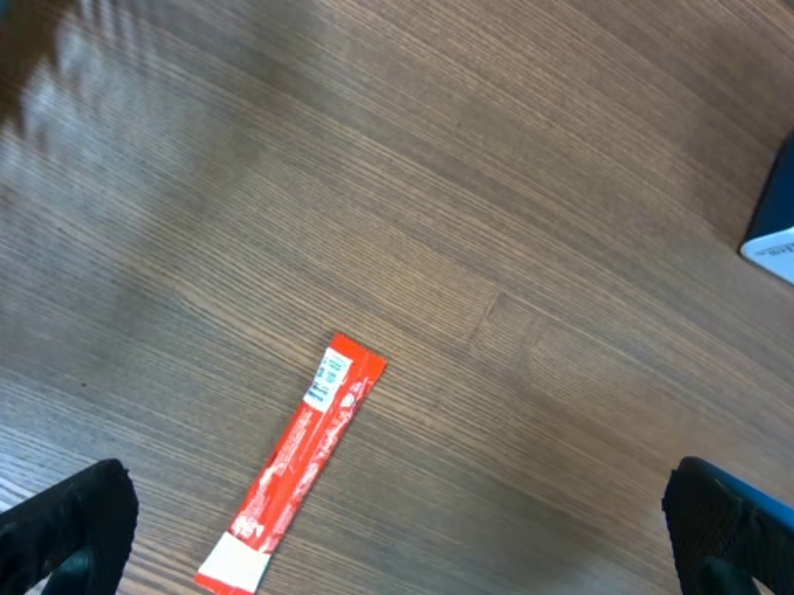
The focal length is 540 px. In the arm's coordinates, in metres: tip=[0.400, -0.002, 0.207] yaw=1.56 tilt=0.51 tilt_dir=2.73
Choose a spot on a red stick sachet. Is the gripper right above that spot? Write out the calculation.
Red stick sachet: pixel (353, 366)
Spot straight below the gripper: (319, 361)
Gap right in the image ≈ 0.020 m
Gap up in the image ≈ -0.003 m
Image right, in the arm's axes = (cos(yaw), sin(yaw)) = (cos(1.56), sin(1.56)) = (0.011, 1.000)
Image up, in the arm's axes = (-sin(yaw), cos(yaw)) = (-1.000, 0.011)
Move = gap right × image right + gap up × image up = 0.020 × (0.011, 1.000) + (-0.003) × (-1.000, 0.011) = (0.003, 0.020) m
Target = tip + move = (0.400, -0.002) + (0.003, 0.020) = (0.403, 0.018) m
Distance to move = √(0.003² + 0.020²) = 0.02022 m
Lined up (within 0.02 m)? 0.02022 ≥ 0.02, so no
